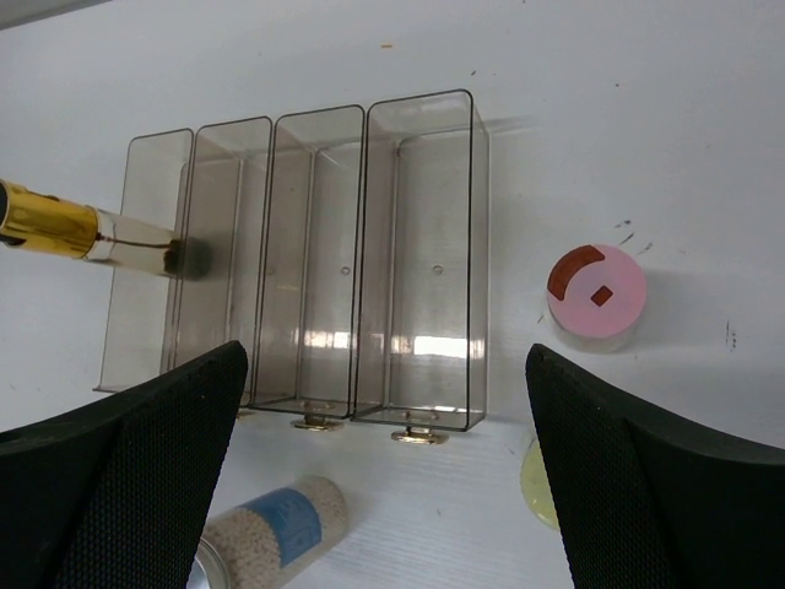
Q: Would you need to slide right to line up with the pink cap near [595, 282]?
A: yes
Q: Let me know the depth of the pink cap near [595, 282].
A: Looks like 23.8 centimeters.
